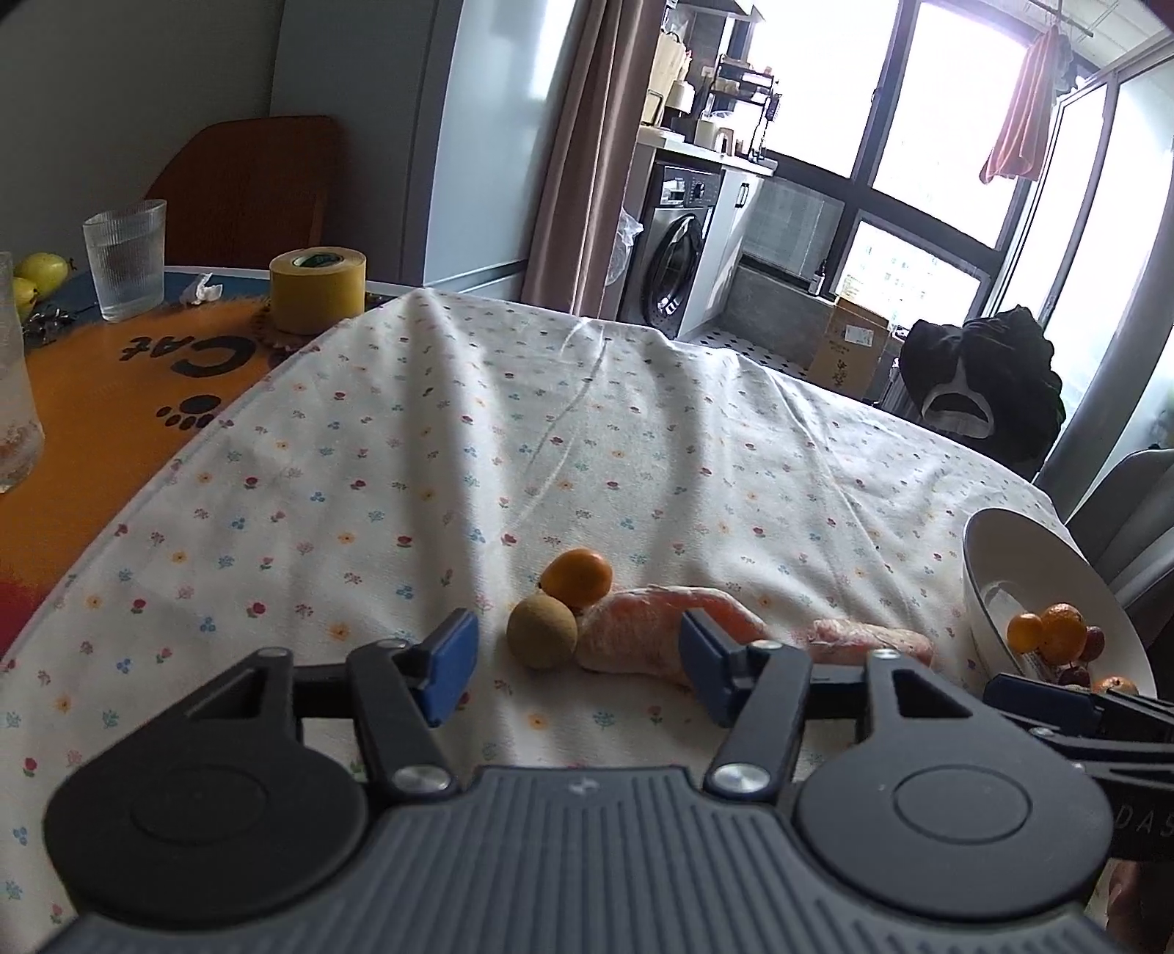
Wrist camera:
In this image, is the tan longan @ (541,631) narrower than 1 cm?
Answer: No.
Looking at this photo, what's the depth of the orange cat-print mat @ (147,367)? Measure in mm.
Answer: 301 mm.
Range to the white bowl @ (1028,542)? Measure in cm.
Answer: 30.0 cm.
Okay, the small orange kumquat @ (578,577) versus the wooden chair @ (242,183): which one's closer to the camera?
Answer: The small orange kumquat.
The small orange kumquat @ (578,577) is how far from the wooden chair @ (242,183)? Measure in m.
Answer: 1.002 m.
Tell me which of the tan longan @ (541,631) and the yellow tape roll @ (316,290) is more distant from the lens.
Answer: The yellow tape roll.
